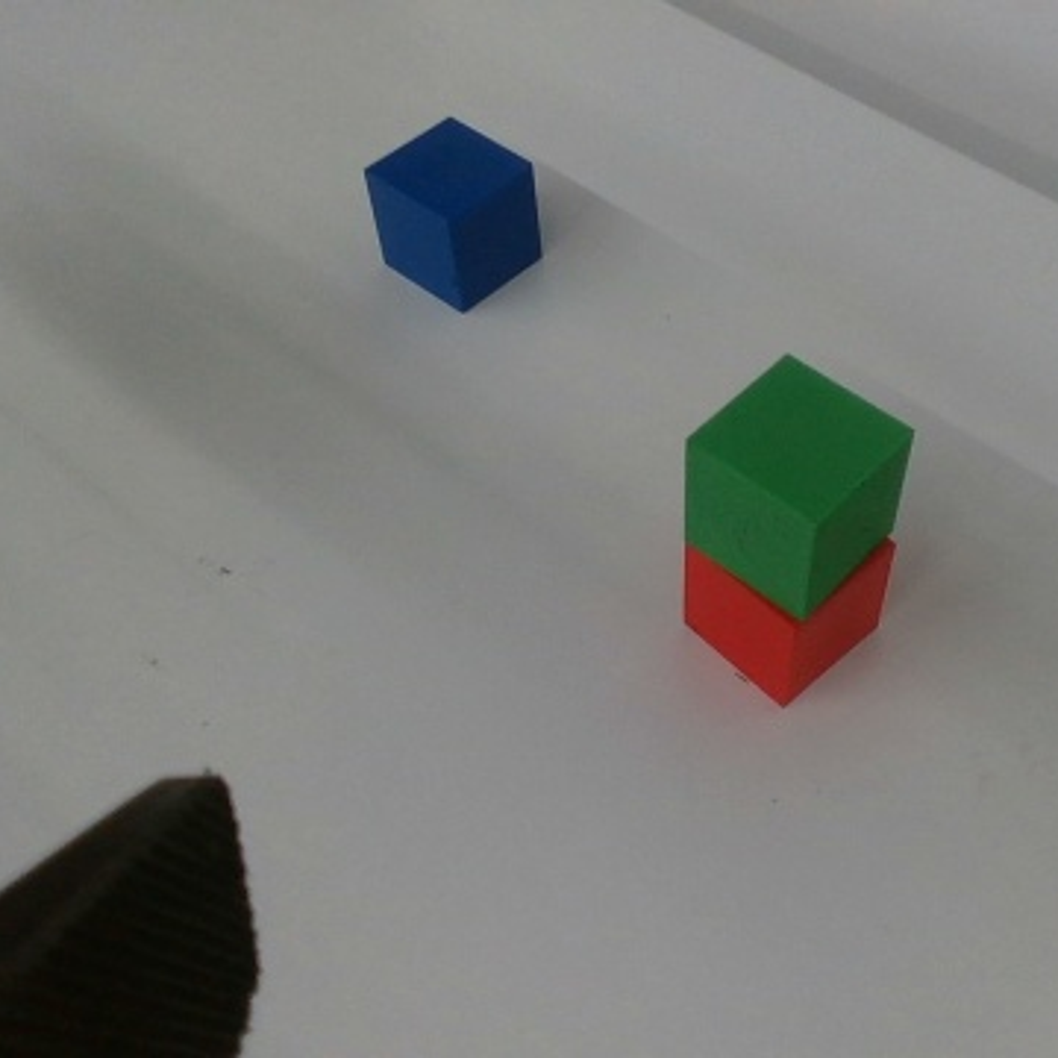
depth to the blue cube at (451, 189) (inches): 21.3
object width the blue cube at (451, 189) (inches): 2.9
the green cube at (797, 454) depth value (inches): 15.3
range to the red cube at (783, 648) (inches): 16.7
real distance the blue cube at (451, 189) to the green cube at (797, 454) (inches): 9.0
